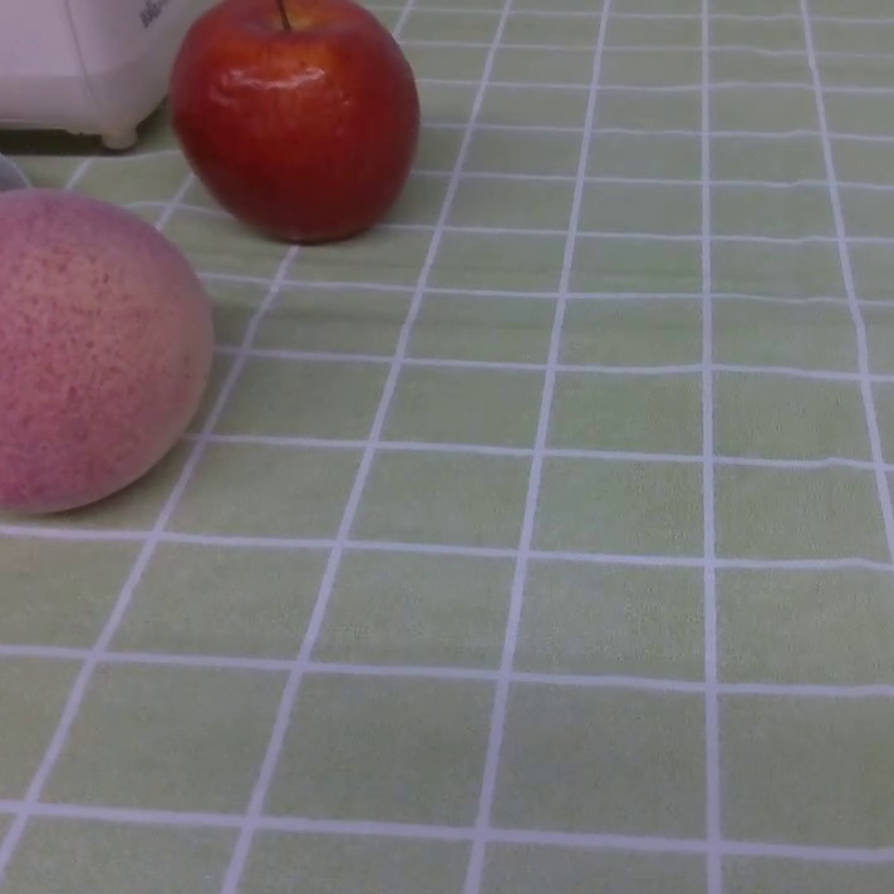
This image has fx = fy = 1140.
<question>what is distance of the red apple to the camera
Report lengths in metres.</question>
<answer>0.353 m.</answer>
